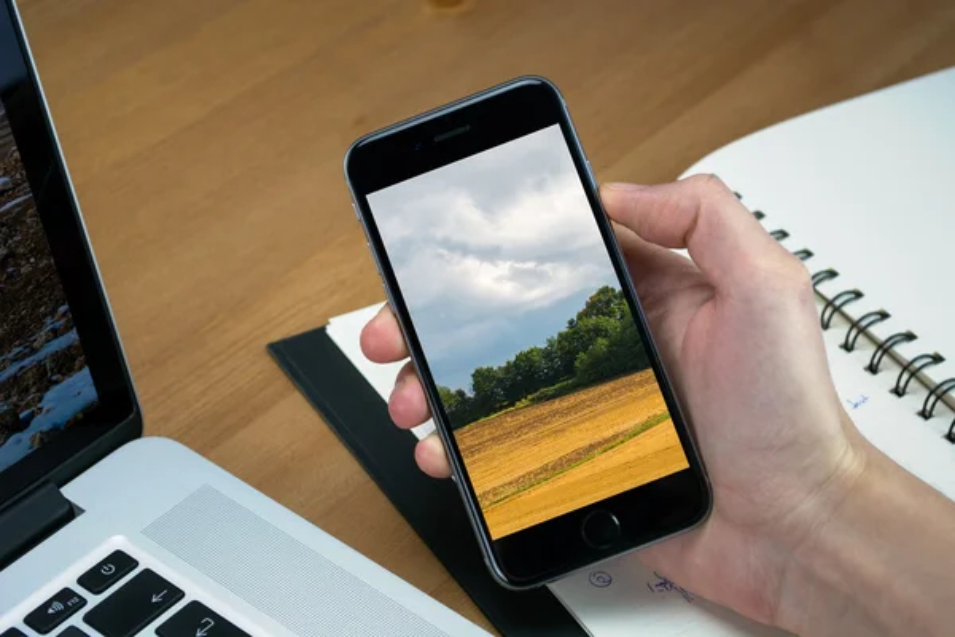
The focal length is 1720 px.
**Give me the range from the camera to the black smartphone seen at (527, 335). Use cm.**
Around 49.3 cm.

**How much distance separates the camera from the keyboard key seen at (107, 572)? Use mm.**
454 mm from the camera.

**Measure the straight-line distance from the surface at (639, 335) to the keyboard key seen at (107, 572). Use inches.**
It's about 6.4 in.

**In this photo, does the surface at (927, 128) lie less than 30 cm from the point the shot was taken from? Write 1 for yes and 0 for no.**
0

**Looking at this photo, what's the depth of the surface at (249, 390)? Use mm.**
Somewhere near 556 mm.

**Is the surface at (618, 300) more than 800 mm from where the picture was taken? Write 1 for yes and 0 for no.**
0

